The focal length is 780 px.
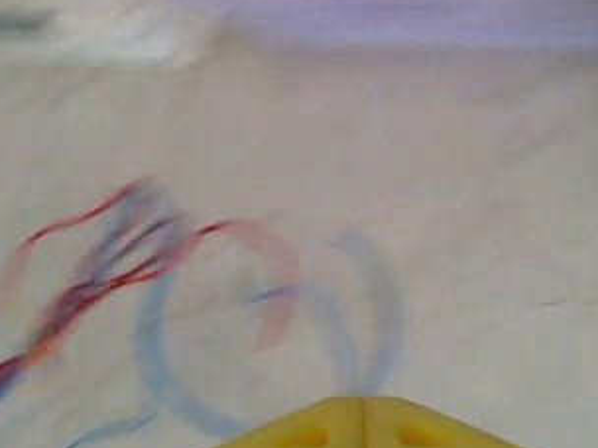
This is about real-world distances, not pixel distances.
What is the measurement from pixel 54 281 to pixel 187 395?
140 millimetres

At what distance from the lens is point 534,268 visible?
0.364 metres

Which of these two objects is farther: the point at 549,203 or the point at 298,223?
the point at 298,223

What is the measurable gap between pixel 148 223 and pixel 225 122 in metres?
0.079

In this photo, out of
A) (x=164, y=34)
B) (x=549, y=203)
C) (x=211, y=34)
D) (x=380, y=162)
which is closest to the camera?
(x=549, y=203)

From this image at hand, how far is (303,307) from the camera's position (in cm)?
42.2

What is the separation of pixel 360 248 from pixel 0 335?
266 mm

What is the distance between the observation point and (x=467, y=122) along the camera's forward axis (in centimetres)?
40.2

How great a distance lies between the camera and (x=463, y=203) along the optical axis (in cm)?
39.1

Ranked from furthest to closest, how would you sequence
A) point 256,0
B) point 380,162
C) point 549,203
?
point 380,162
point 256,0
point 549,203

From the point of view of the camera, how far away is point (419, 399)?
375 millimetres

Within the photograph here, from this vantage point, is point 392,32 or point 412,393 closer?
point 412,393

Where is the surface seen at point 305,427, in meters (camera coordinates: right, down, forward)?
(0.001, 0.022, 0.086)

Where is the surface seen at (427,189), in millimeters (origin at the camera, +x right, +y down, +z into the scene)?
(68, -18, 403)

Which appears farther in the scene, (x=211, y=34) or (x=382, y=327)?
(x=211, y=34)

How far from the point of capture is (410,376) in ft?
1.251

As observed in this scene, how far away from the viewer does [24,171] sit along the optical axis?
572 mm

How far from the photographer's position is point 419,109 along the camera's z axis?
41.9 cm

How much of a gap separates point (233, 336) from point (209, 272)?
0.043 metres

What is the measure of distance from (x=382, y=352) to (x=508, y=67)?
16.2 cm

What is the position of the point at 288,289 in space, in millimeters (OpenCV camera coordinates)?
(-5, 35, 430)

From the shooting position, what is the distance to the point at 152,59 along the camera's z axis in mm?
528

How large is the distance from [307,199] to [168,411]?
141 millimetres
